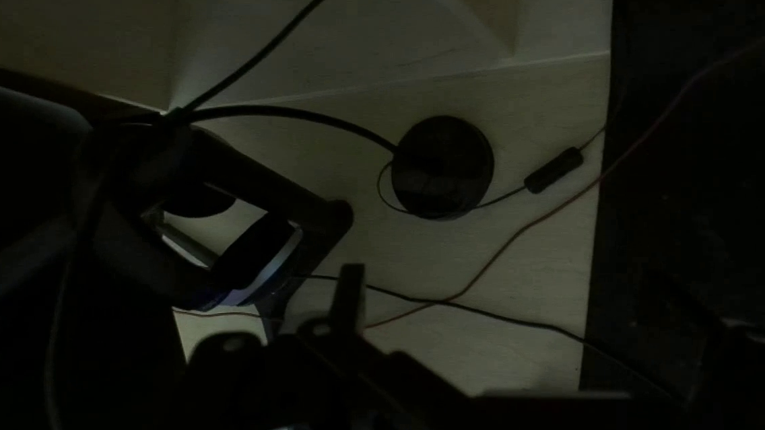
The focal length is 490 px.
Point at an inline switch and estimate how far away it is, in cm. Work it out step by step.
Location: (552, 169)
Edges: (527, 189), (581, 152)
Span in pixels = √((581 − 527)² + (189 − 152)²) = 65 px
True span ≈ 6.2 cm
Depth = focal length × true span ÷ span in pixels = 490 × 6.2 ÷ 65 = 46.7 cm
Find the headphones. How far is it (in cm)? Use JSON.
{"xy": [259, 252], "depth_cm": 47.0}
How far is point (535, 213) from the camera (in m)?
0.50
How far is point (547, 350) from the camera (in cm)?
49.1
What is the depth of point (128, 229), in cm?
38.0
